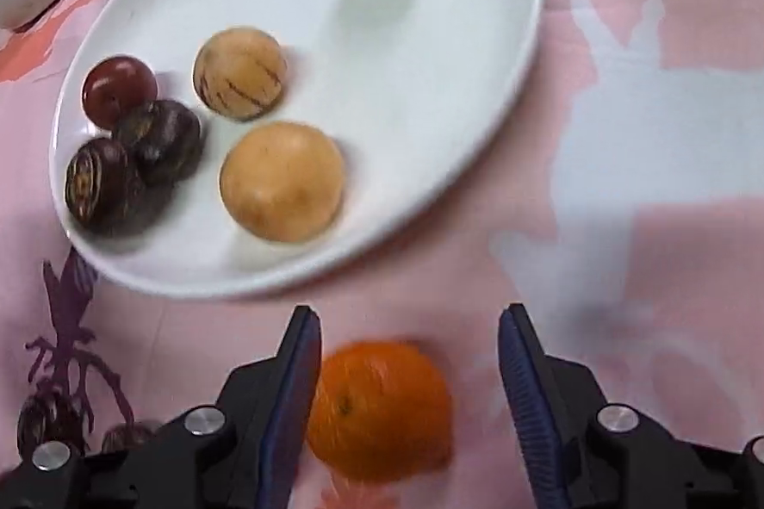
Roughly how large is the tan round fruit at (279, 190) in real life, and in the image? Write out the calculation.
True size ~ 4.2 cm
Opposite edges: (269, 239), (294, 122)
Size in the image = sqrt((294 - 269)**2 + (239 - 122)**2) = 120 px
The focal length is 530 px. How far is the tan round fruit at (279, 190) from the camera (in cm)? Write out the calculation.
Depth = focal length * true size / size in the image = 530 * 4.2 / 120 = 18.6 cm
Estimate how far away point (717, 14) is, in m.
0.190
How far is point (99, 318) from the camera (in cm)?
21.5
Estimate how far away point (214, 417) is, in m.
0.077
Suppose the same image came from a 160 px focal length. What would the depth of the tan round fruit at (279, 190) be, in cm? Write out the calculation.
Depth = focal length * true size / size in the image = 160 * 4.2 / 120 = 5.6 cm
